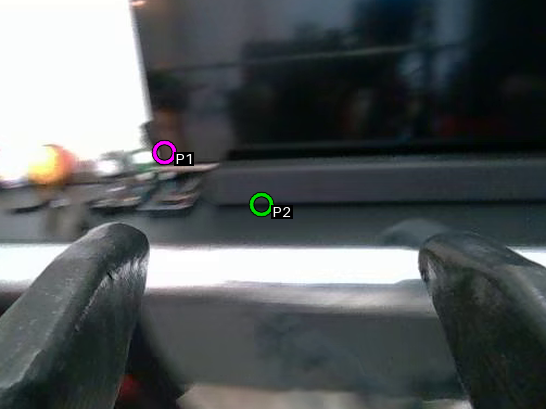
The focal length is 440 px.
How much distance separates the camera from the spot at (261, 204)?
87.7 centimetres
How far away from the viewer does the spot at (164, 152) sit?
97.4 centimetres
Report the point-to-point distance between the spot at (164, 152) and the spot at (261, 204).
26.4 centimetres
